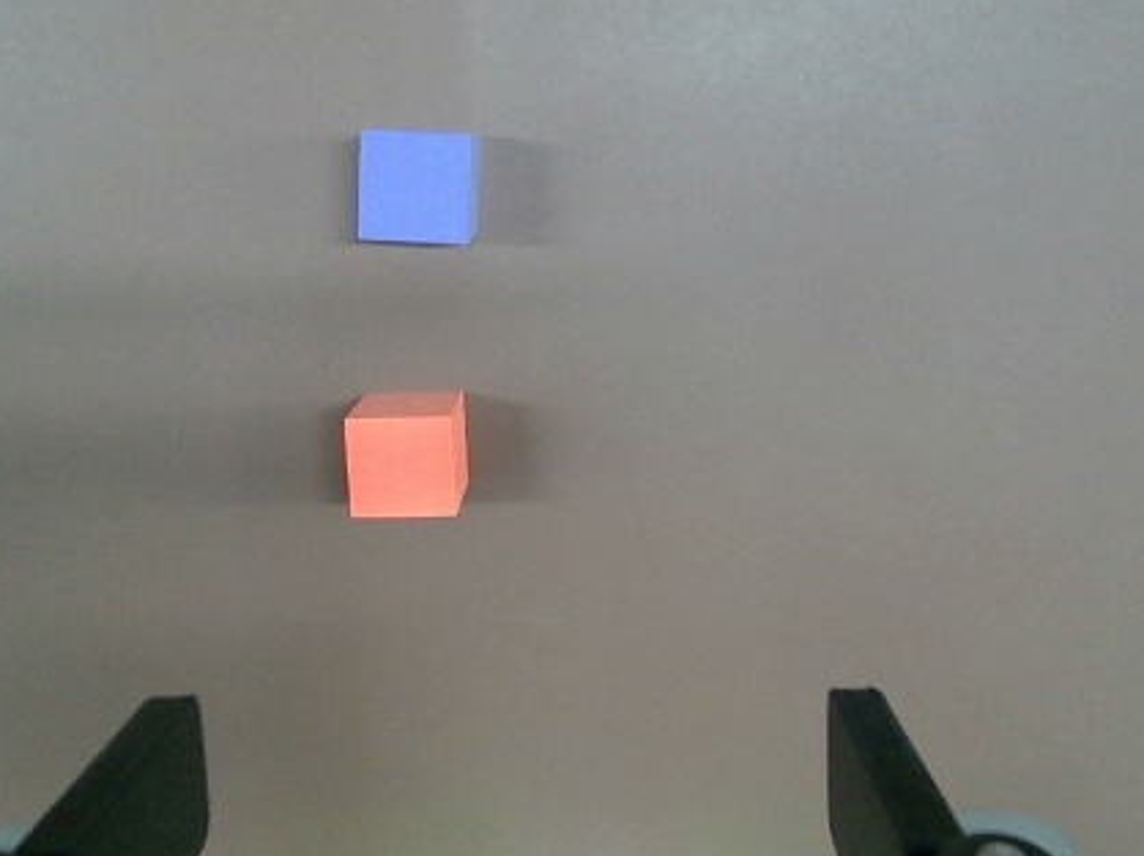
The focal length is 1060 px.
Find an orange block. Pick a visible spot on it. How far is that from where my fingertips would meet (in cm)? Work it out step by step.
Where the fingertips would meet: at (517, 709), depth ~ 16.4 cm
Orange block: at (406, 455), depth ~ 60.9 cm
Ahead = object depth - fingertip depth = 60.9 - 16.4 = 44.5 cm
Right of the fingertips ~ -9.3 cm
Down from the fingertips ~ 1.6 cm
Distance = sqrt(ahead**2 + right**2 + down**2) = sqrt(44.5**2 + (-9.3)**2 + 1.6**2) = 45.5 cm
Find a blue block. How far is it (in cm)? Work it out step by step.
Location: (420, 176)
Edges: (359, 188), (474, 188)
Size in the image = 474 - 359 = 115 px
Real size ~ 6.3 cm
Distance = focal length * real size / size in the image = 1060 * 6.3 / 115 = 58.1 cm
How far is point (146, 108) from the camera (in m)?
0.632
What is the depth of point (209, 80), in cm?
62.9
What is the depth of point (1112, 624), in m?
0.691
